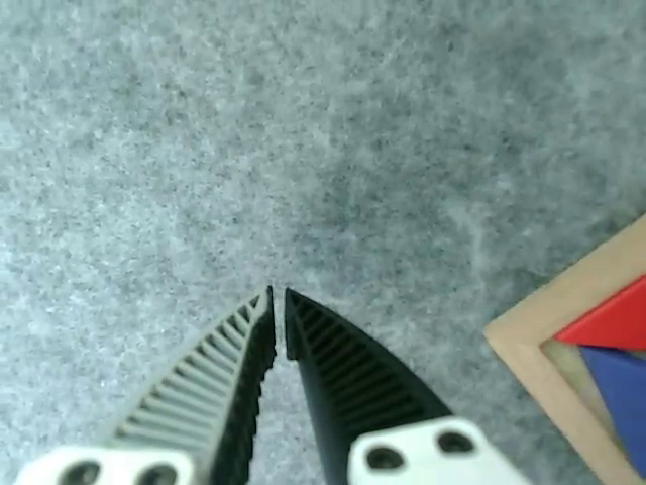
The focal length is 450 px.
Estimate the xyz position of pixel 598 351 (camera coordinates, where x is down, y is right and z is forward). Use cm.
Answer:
(3.0, 7.8, 12.8)

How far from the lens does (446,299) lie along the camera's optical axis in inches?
5.40

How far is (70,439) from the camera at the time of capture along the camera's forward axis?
156 mm

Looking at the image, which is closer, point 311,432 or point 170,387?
point 170,387

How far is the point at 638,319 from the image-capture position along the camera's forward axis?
12.5 cm

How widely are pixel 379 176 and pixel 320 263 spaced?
31mm

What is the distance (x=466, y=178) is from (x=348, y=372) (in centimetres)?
6.7

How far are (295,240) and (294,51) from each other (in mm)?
53

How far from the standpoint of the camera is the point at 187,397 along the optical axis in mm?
87

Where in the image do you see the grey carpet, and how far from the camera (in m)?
(303, 120), 0.128 m

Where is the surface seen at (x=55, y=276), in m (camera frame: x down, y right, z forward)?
(0.010, -0.085, 0.145)

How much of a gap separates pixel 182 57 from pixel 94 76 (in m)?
0.026

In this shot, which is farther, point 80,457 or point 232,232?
point 232,232

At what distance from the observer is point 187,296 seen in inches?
5.63

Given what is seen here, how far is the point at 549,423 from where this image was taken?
0.472 feet

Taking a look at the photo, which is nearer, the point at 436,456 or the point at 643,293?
the point at 436,456

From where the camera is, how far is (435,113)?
0.412 ft

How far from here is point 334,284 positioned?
13.9cm
